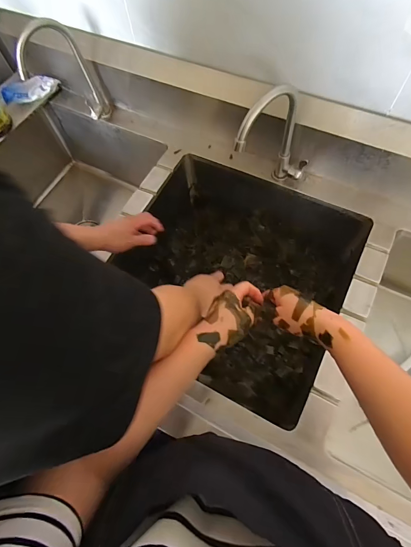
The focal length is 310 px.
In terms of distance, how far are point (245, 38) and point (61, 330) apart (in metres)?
0.659

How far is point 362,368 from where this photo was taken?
341mm

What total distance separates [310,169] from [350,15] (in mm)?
299

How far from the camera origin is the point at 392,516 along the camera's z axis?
18.09 inches

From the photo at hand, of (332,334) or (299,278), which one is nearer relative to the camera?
(332,334)

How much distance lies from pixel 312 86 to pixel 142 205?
17.36 inches

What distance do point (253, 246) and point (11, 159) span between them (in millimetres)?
732

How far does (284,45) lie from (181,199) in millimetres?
454

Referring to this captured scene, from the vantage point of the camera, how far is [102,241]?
0.571 metres

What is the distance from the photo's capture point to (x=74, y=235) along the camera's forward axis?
52.8 cm

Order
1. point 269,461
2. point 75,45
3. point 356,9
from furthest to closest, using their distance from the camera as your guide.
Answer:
point 75,45, point 356,9, point 269,461

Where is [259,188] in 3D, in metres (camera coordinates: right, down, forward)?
(0.158, -0.251, 0.899)

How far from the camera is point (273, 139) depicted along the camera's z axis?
28.12 inches

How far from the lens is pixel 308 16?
539 mm

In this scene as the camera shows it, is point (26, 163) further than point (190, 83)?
Yes

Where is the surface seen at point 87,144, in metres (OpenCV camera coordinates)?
(-0.403, -0.441, 1.050)

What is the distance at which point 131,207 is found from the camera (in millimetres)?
729

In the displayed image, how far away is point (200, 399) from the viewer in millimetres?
567

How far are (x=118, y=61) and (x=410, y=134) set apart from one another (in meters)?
0.689

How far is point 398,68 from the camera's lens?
1.731 feet

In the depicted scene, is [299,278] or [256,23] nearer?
[256,23]

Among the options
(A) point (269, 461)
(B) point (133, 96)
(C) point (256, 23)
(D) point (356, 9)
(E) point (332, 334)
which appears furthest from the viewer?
(B) point (133, 96)

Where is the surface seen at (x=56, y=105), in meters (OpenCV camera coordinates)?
(-0.439, -0.498, 0.904)
